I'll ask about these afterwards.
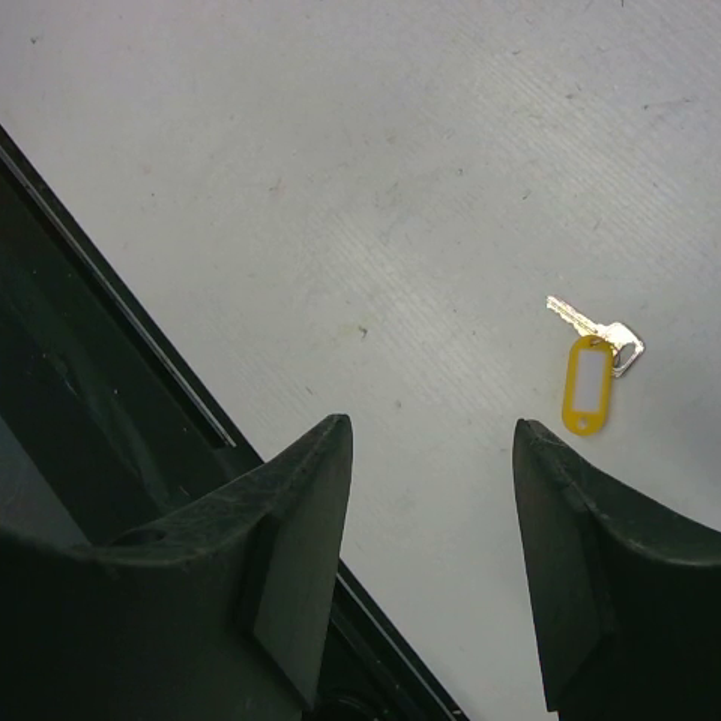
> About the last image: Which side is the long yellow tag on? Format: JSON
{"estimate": "right"}
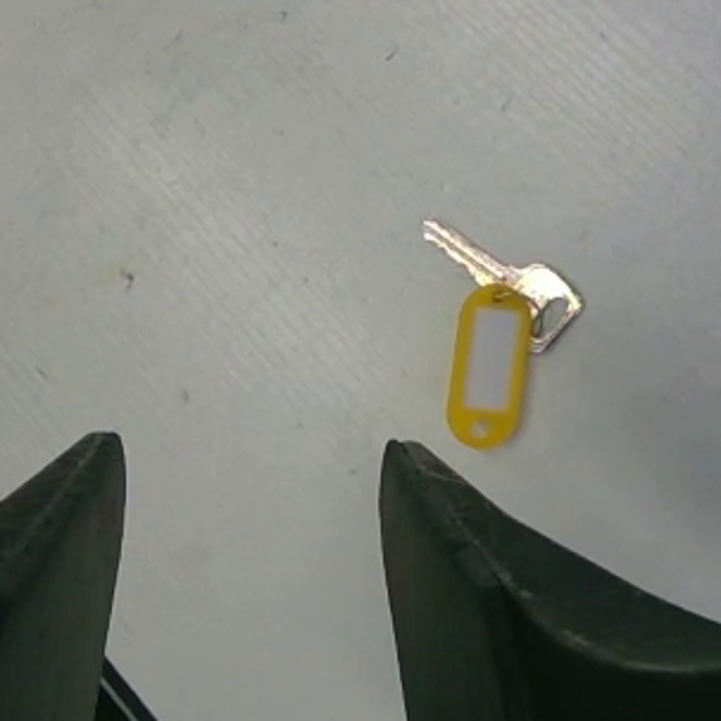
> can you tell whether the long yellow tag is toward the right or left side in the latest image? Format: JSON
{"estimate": "right"}
